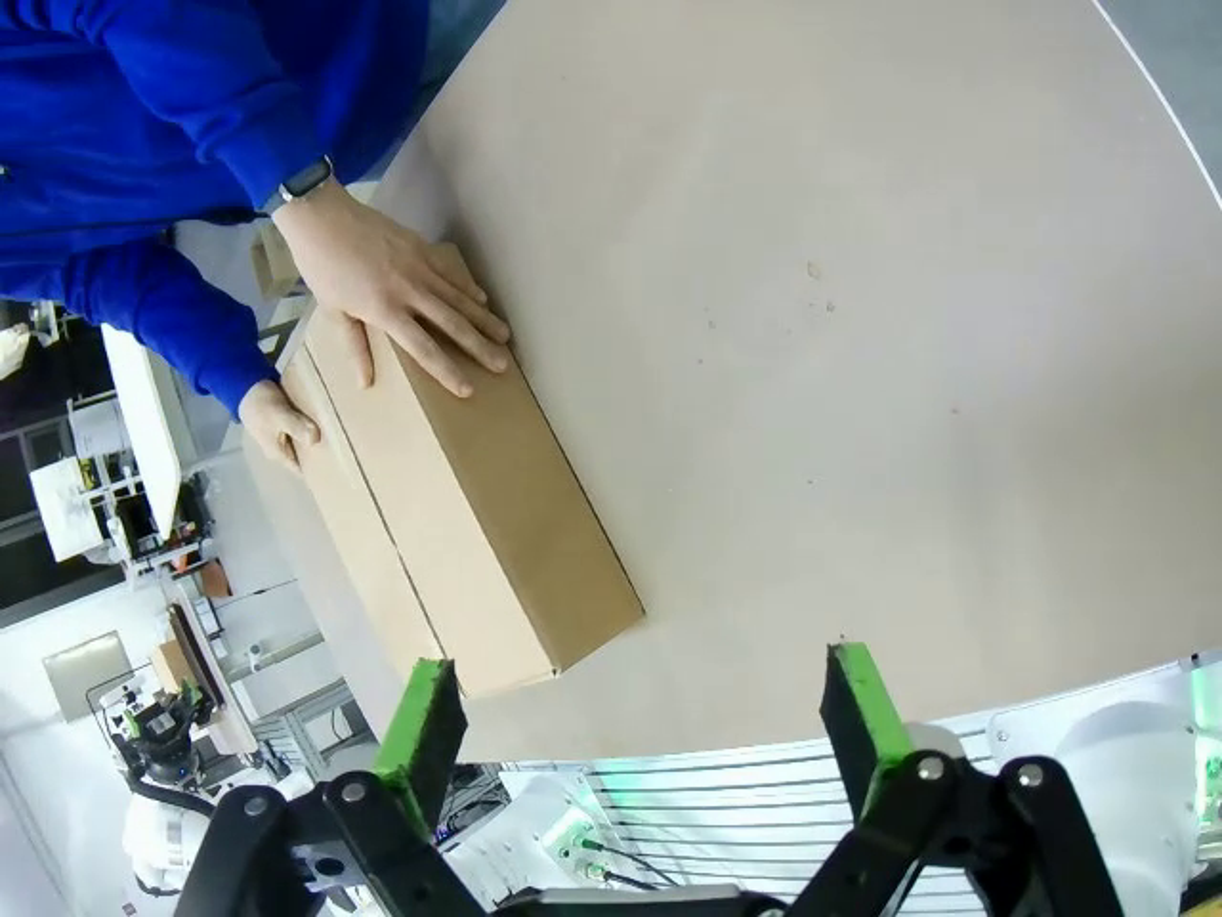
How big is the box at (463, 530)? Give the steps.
True size ≈ 27.2 cm
Edge pixels: (372, 355), (540, 679)
Size in pixels = √((540 - 372)² + (679 - 355)²) = 365 px
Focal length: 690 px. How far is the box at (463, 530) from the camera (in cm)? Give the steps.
Depth = focal length × true size / size in pixels = 690 × 27.2 / 365 = 51.4 cm
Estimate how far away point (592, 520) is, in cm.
53.1
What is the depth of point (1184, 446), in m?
0.257
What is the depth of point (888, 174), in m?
0.321
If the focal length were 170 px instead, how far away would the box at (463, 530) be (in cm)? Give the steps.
Depth = focal length × true size / size in pixels = 170 × 27.2 / 365 = 12.7 cm
